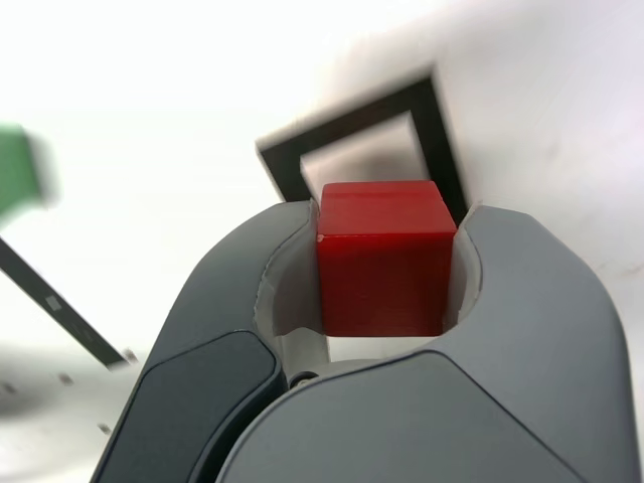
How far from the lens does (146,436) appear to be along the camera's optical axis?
6.0cm

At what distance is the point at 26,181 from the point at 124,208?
0.05 metres

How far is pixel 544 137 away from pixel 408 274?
0.489 feet

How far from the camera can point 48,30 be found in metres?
0.18

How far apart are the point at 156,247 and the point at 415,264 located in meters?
0.18

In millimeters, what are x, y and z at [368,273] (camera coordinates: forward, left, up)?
(113, -14, -9)

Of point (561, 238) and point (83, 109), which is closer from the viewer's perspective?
point (83, 109)

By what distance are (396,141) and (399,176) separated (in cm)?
2.0

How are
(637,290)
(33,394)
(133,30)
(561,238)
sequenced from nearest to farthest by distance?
(133,30), (561,238), (637,290), (33,394)

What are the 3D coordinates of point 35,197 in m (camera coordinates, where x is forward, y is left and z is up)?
(0.217, 0.158, 0.025)

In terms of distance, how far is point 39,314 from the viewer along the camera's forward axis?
274 mm

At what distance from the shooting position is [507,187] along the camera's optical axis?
0.22m

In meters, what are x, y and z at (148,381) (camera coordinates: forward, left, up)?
(0.068, 0.030, -0.024)

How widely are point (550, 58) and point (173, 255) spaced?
233 mm

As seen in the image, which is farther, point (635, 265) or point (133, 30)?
point (635, 265)

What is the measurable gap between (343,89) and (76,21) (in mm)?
128

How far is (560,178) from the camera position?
220mm

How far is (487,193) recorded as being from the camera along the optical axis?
22.4 centimetres

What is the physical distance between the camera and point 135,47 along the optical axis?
0.19m

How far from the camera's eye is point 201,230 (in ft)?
0.78

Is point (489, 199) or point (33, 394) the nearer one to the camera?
point (489, 199)

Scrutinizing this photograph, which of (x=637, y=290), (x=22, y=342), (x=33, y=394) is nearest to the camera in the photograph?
(x=637, y=290)

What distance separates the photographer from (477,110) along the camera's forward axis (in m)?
0.20
